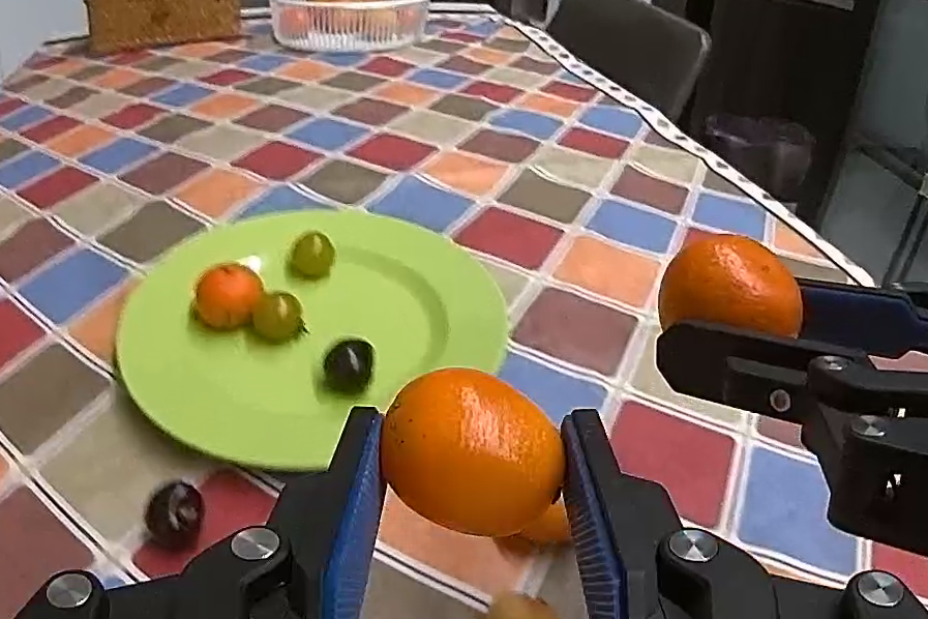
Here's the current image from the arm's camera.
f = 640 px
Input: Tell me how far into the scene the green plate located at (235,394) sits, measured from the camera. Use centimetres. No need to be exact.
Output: around 31 centimetres
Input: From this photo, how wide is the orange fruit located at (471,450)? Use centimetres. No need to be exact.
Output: around 3 centimetres
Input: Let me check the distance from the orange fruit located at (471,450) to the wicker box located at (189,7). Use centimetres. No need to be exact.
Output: around 98 centimetres
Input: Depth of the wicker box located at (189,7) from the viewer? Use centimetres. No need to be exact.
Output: around 86 centimetres
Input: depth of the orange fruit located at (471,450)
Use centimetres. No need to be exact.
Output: around 10 centimetres
